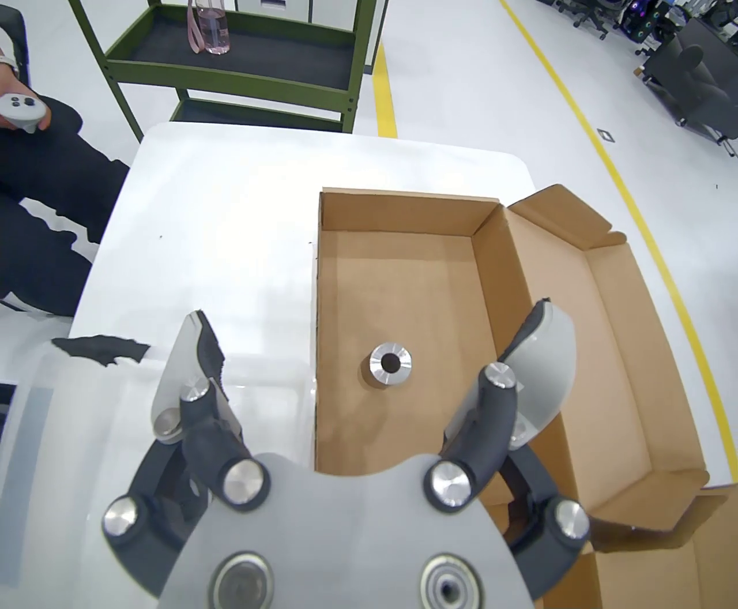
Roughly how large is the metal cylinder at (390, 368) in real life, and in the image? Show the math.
Physical size ≈ 3.8 cm
Endpoints: (390, 342), (390, 386)
Size in pixels = 386 - 342 = 44 px
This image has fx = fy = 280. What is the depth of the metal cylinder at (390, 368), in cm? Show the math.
Depth = focal length * physical size / size in pixels = 280 * 3.8 / 44 = 24.2 cm
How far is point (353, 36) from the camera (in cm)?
81.3
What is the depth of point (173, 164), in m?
0.359
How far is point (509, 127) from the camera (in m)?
1.462
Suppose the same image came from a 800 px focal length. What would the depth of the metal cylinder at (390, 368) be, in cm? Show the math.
Depth = focal length * physical size / size in pixels = 800 * 3.8 / 44 = 69.1 cm
